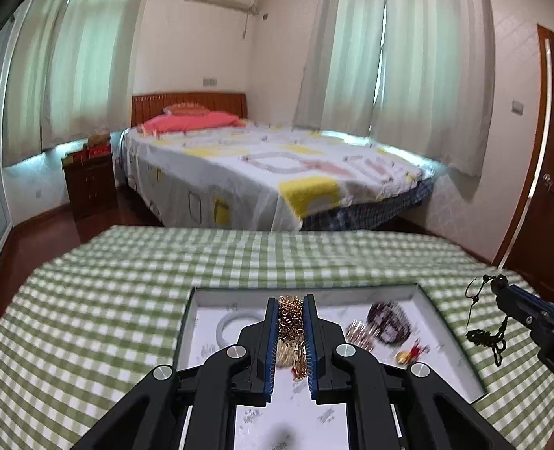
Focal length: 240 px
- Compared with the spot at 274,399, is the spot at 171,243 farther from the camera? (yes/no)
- yes
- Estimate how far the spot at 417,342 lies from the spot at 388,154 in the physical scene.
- 57.7 inches
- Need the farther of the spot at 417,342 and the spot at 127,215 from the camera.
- the spot at 127,215
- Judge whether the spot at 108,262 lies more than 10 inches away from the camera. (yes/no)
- yes
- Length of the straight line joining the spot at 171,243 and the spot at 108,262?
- 5.4 inches
